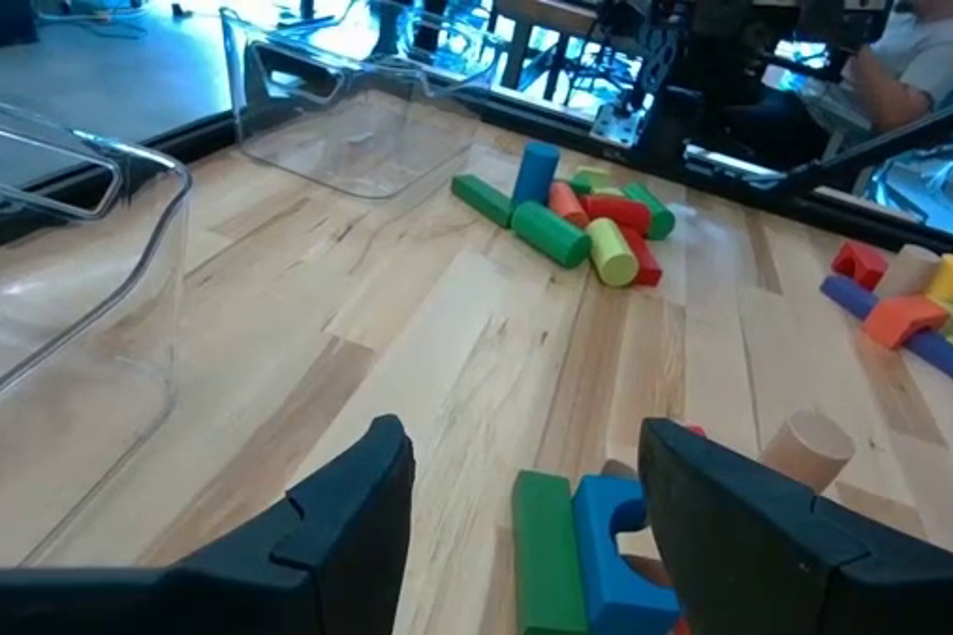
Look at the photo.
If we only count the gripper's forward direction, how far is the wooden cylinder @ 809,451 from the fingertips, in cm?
Approximately 13.5 centimeters.

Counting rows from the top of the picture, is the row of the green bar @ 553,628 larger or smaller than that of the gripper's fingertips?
Larger.

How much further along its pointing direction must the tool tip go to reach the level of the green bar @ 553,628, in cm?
Approximately 7.6 centimeters.

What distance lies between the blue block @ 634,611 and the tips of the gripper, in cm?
Approximately 14.3 centimeters.

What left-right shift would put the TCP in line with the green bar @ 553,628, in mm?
Right 20 millimeters.

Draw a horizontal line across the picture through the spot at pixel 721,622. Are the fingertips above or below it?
Above.

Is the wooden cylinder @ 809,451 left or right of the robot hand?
Right.

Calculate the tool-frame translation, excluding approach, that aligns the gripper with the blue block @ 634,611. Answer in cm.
Right 4.9 centimeters and down 11.0 centimeters.

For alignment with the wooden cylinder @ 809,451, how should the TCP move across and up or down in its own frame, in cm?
Right 13.7 centimeters and down 7.8 centimeters.

